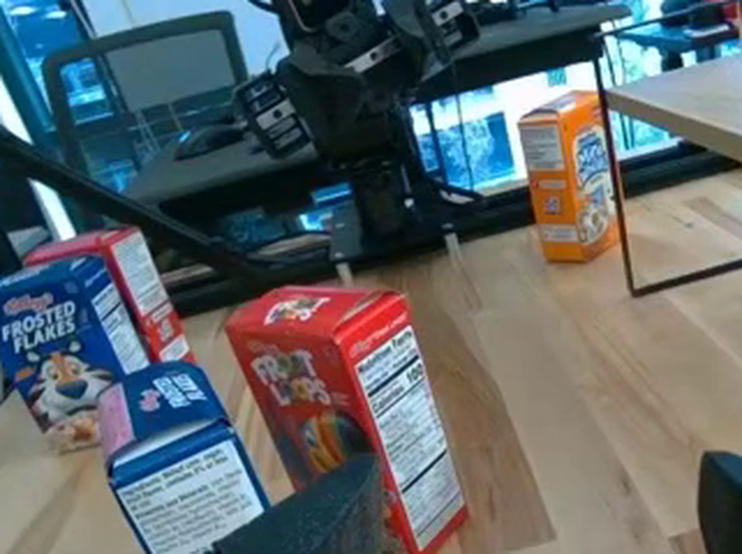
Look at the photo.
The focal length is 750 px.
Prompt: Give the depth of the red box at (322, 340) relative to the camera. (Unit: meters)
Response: Around 0.289 meters

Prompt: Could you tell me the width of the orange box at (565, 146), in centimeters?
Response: Around 7.4 centimeters

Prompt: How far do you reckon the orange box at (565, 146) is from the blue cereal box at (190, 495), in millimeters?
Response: Around 431 millimeters

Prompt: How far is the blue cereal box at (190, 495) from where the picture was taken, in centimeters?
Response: Around 23.7 centimeters

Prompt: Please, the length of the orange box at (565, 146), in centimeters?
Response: Around 12.8 centimeters

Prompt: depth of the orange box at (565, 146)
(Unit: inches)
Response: Around 22.9 inches

